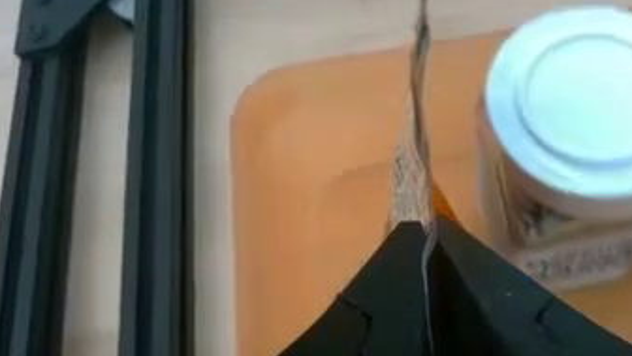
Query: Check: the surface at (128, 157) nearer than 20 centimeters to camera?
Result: no
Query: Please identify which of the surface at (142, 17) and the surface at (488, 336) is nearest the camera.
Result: surface at (488, 336)
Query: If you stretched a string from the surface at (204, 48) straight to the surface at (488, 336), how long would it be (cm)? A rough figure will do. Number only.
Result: 25
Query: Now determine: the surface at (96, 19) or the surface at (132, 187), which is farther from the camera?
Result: surface at (96, 19)
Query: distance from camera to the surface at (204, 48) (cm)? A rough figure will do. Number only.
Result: 29
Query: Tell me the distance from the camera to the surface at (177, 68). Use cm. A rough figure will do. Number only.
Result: 28
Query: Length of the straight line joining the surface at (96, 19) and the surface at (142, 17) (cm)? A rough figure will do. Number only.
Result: 4
